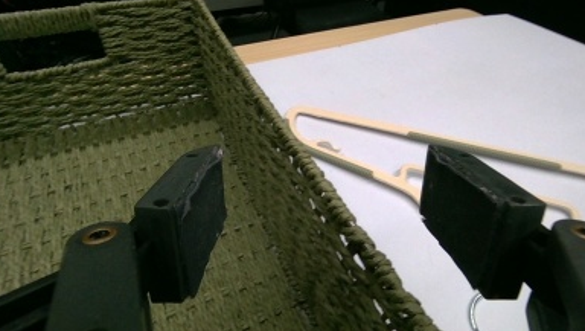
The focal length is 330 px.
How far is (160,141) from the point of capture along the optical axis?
336mm

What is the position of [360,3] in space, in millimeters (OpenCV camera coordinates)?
(261, -621, 1266)

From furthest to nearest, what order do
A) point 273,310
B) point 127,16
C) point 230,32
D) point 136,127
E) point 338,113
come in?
point 230,32 > point 338,113 > point 136,127 > point 127,16 > point 273,310

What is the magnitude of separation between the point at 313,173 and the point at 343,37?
19.79 inches

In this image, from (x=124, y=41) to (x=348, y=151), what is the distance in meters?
0.239

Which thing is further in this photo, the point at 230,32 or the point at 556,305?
the point at 230,32

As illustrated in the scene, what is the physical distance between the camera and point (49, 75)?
30.8 centimetres

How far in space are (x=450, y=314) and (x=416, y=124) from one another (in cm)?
22.0

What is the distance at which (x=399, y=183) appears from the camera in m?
0.307

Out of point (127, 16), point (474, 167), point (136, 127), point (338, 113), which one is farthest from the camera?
point (338, 113)

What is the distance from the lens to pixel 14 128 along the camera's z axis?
323 millimetres

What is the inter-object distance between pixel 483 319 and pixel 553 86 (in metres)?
0.394

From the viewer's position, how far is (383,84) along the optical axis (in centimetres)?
44.0

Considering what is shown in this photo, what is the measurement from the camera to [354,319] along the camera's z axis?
145 mm

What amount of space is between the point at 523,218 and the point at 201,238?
7.6cm

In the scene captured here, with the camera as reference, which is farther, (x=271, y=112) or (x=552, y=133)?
(x=552, y=133)

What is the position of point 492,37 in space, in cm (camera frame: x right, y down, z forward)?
(34.8, -22.2, 56.1)

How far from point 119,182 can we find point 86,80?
110mm

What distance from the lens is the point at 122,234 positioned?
0.070m

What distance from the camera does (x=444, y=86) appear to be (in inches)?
17.38

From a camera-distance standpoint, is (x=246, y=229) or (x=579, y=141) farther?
(x=579, y=141)

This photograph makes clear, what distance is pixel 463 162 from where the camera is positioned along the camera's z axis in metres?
0.090

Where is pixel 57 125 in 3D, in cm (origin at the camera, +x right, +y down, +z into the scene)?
(-23.6, -4.0, 33.8)
